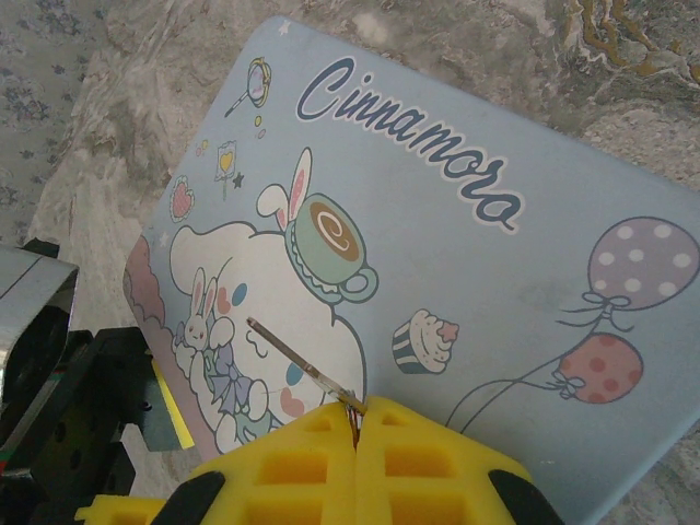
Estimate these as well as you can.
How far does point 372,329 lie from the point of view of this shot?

Depth: 102 millimeters.

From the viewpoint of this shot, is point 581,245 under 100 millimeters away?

yes

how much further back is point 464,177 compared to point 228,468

It's 31 millimeters deeper.

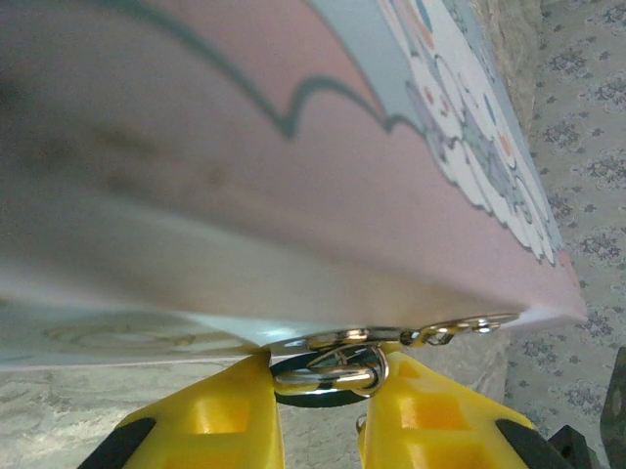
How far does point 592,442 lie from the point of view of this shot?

Depth: 560 millimeters.

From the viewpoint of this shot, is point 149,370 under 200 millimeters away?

yes

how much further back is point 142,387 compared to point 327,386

It's 64 millimeters deeper.

